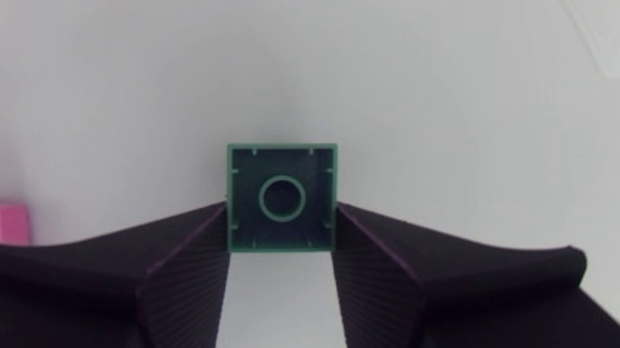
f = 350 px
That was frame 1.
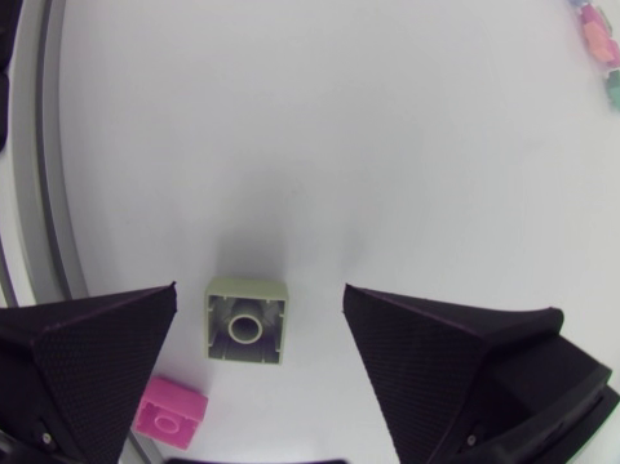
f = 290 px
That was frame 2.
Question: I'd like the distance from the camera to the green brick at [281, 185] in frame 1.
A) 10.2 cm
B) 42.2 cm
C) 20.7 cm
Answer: A

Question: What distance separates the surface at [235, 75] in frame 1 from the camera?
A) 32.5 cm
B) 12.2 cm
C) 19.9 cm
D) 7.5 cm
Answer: B

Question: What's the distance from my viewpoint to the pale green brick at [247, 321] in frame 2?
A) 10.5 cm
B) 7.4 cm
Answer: A

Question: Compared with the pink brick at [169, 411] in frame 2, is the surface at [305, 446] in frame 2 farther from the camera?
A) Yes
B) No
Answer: A

